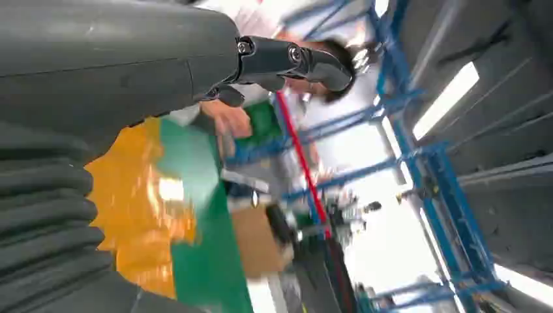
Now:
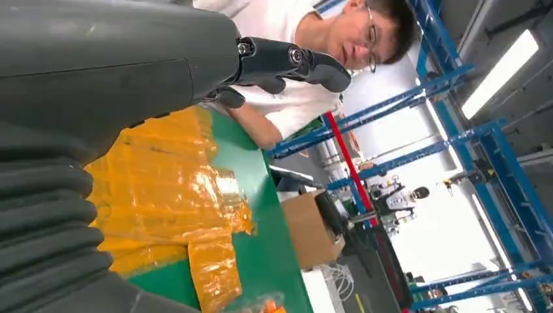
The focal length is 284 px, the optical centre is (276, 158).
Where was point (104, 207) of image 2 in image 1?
hidden
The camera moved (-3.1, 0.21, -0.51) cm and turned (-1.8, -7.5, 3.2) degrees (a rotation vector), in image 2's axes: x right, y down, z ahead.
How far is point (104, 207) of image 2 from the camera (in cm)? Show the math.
Match in image 1: hidden, so can't triangulate
Depth by eye ≈ 35.4 cm
